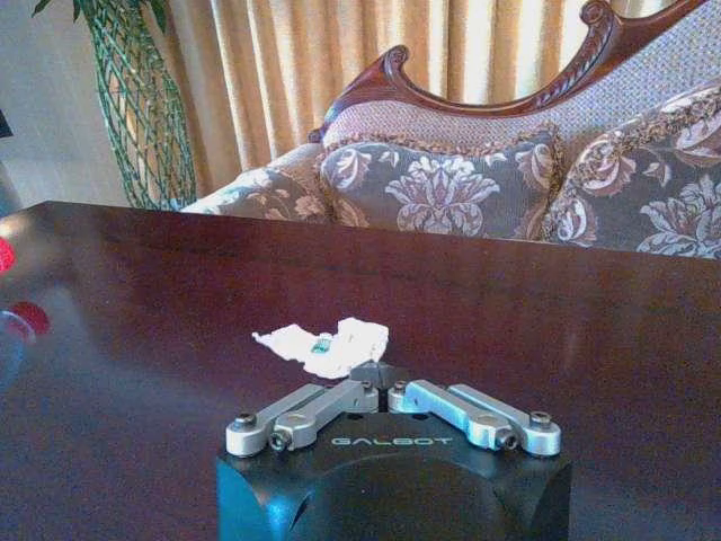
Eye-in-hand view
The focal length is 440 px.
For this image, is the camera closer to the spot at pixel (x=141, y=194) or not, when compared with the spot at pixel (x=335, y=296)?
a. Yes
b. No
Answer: b. No
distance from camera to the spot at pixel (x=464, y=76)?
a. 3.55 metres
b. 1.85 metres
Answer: b. 1.85 metres
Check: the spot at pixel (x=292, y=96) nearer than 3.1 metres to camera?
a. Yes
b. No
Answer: a. Yes
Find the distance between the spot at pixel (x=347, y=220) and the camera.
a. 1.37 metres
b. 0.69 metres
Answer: a. 1.37 metres
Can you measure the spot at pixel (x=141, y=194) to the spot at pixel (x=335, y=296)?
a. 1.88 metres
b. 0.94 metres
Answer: a. 1.88 metres
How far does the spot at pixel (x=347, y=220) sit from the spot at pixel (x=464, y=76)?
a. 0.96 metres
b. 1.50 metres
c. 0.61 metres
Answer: a. 0.96 metres
